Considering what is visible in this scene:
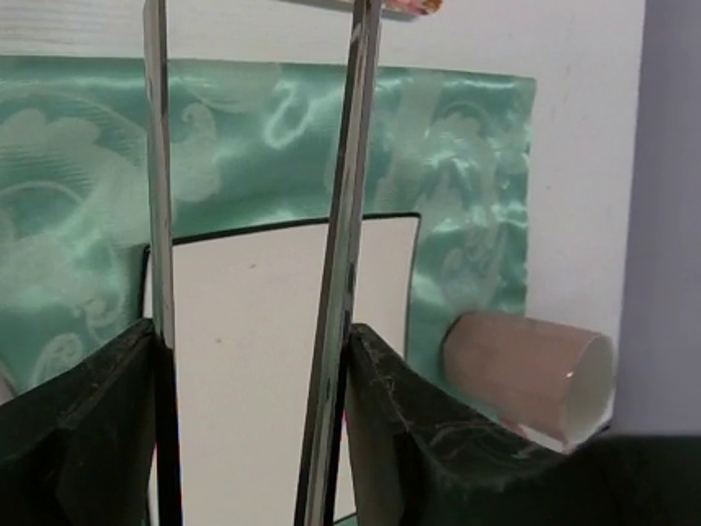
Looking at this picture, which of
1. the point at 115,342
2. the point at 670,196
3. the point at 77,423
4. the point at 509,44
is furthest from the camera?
the point at 670,196

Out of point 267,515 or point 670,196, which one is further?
point 670,196

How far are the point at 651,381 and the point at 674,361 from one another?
40 millimetres

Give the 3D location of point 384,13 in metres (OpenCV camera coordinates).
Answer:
(0.022, -0.167, 0.433)

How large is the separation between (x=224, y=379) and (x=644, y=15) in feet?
2.10

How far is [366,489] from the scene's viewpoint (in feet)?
0.36

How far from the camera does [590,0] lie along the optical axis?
631 mm

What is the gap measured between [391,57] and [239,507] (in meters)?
0.31

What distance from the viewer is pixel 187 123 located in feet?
1.07

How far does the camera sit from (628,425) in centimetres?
89.1

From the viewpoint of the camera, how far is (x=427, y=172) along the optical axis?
1.575 ft

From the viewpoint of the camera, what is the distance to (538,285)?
0.64 m

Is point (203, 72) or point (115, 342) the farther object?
point (203, 72)

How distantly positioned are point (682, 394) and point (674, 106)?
35.0 centimetres

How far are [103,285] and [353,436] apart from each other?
0.22 m

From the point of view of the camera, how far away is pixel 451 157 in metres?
0.50

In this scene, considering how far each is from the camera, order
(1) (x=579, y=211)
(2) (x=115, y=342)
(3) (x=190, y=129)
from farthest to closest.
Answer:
(1) (x=579, y=211), (3) (x=190, y=129), (2) (x=115, y=342)

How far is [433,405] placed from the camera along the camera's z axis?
9.5 centimetres

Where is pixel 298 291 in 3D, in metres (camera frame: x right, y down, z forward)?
(-0.033, 0.018, 0.394)

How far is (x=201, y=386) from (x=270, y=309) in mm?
61

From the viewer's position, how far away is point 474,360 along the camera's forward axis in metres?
0.51

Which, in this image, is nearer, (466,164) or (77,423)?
(77,423)

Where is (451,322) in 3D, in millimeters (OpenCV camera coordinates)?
(81, 48, 534)
